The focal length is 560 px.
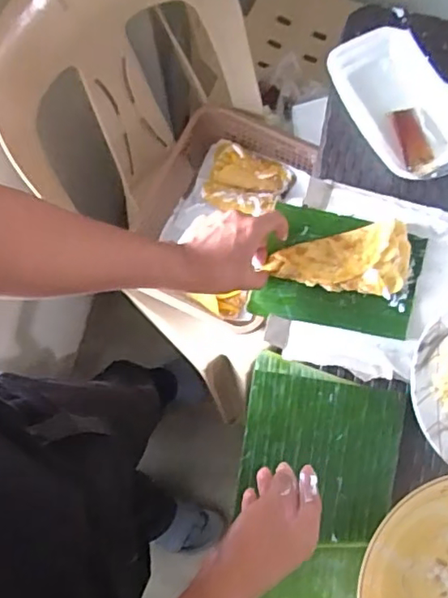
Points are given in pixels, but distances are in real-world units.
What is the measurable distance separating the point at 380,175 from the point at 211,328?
366mm

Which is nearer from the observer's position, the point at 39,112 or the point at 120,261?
the point at 120,261

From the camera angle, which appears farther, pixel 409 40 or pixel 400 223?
pixel 409 40

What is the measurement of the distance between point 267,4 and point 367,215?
0.650 m

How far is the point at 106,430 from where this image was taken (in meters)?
0.587

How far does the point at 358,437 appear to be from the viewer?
58.7cm

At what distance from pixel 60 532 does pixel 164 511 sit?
0.831 meters

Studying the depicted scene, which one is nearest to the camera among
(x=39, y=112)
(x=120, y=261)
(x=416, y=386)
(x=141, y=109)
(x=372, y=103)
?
(x=120, y=261)

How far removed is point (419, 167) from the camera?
651 millimetres

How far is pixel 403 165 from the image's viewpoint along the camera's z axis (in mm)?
656

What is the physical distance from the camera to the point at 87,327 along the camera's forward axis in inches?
50.98

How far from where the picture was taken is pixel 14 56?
73.1 cm

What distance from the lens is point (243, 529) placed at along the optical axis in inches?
15.41

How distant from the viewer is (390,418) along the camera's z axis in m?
0.593

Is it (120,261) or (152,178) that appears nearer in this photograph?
(120,261)

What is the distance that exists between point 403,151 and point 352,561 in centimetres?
46.8

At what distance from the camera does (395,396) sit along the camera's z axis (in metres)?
0.600

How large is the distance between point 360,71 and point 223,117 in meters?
0.338

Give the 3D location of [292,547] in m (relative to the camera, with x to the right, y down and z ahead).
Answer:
(0.052, 0.192, 0.408)

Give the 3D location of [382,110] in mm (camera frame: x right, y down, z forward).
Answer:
(192, -221, 693)

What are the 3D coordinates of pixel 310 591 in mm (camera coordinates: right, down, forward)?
(90, 308, 546)

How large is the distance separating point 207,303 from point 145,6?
1.378 ft

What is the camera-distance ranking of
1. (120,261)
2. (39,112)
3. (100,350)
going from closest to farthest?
(120,261)
(39,112)
(100,350)
